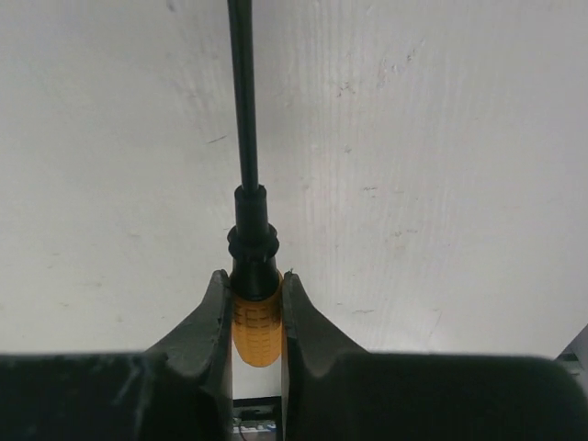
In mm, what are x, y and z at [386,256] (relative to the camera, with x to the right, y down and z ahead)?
(64, 25, 282)

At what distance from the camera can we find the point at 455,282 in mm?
310

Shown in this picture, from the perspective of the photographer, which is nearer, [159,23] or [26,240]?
[159,23]

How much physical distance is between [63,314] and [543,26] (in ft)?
1.187

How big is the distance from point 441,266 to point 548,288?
0.329ft

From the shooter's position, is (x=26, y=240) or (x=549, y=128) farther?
(x=26, y=240)

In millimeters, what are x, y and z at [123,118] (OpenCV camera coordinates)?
(-83, -50, 188)

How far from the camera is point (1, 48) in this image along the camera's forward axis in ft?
0.522

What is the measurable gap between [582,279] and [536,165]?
0.145m

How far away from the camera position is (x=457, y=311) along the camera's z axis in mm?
343

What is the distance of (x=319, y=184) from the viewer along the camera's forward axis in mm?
228

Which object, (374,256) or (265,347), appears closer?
(265,347)

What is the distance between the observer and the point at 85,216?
23.4 cm

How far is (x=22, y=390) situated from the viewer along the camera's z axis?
3.1 centimetres

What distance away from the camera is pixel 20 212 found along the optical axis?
0.227 metres

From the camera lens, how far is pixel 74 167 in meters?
0.207

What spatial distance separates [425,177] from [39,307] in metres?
0.304
